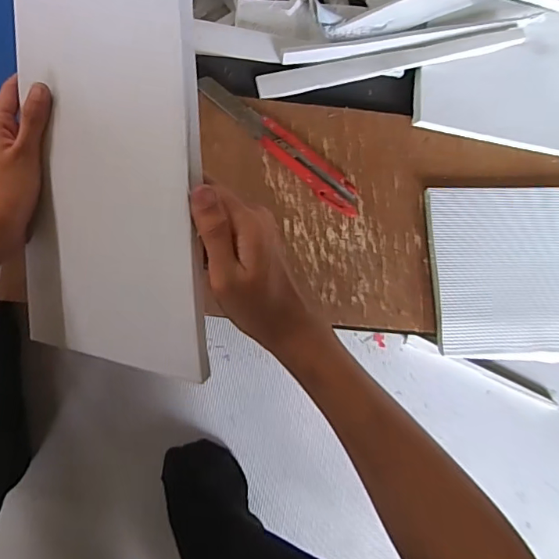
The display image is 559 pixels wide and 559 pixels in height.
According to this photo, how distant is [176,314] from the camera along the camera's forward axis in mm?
281

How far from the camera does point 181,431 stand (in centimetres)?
57.6

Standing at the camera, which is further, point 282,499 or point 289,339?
point 282,499

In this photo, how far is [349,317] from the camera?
0.533 meters

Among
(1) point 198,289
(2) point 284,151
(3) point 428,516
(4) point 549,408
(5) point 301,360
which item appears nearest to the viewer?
(1) point 198,289

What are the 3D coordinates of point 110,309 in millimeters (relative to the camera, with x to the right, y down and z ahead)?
(-107, 17, 304)

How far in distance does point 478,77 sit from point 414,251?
0.230m

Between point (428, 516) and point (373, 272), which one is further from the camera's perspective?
point (373, 272)

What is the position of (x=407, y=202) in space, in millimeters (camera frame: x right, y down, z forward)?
(131, -88, 546)

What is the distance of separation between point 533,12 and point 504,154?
155mm

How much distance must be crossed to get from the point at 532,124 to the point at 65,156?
53.1 cm

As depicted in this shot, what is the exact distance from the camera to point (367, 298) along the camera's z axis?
1.757ft

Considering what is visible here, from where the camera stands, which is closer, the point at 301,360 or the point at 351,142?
the point at 301,360

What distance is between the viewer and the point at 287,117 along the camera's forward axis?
505 mm

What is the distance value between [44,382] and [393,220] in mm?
407

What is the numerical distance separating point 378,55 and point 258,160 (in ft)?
0.558

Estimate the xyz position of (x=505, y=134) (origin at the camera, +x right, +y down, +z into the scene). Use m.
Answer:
(0.258, -0.176, 0.603)

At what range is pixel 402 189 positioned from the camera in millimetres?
544

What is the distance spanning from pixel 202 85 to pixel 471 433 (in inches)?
19.81

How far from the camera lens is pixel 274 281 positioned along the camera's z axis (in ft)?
0.935

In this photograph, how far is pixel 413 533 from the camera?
1.124 feet

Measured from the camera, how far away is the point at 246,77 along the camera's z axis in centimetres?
49.4

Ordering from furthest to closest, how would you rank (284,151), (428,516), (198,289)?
(284,151)
(428,516)
(198,289)
